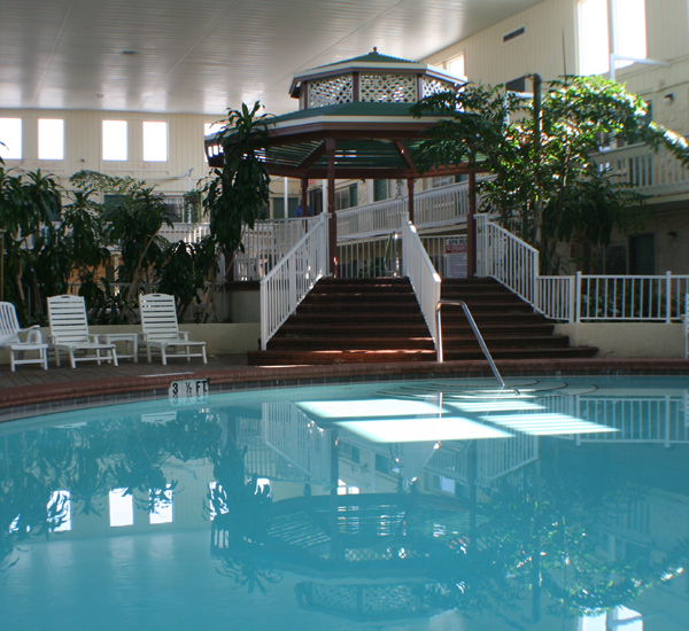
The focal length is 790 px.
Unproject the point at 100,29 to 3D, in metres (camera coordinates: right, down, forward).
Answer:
(-6.13, -7.20, 19.91)

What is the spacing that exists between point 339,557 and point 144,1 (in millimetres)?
17311

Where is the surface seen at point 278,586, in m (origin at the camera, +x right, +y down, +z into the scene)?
(-0.28, 1.16, 3.39)

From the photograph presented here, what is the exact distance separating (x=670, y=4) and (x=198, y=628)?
1579 cm

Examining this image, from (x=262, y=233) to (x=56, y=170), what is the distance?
15.7 meters

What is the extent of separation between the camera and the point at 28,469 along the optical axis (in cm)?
585

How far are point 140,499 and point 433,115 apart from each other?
1029 cm

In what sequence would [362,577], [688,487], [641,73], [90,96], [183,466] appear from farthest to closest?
[90,96] → [641,73] → [183,466] → [688,487] → [362,577]

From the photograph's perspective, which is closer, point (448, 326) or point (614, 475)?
point (614, 475)

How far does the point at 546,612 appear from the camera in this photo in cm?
308

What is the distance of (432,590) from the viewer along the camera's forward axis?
3340 mm

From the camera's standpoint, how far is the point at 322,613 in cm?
310

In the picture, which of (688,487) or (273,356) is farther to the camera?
(273,356)

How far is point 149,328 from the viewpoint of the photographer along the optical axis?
12.6m

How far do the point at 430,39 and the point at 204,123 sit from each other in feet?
34.7

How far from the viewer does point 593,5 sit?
17250 millimetres

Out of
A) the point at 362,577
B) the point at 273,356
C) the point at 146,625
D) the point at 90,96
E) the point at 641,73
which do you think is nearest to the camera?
the point at 146,625

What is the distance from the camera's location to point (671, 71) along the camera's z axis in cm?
1538

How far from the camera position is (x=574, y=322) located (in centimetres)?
1242

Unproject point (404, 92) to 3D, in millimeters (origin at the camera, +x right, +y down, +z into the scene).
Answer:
(1135, -4204, 14914)

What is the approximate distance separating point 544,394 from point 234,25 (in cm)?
1441

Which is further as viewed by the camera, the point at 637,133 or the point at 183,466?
the point at 637,133

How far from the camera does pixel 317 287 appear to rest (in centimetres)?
1357
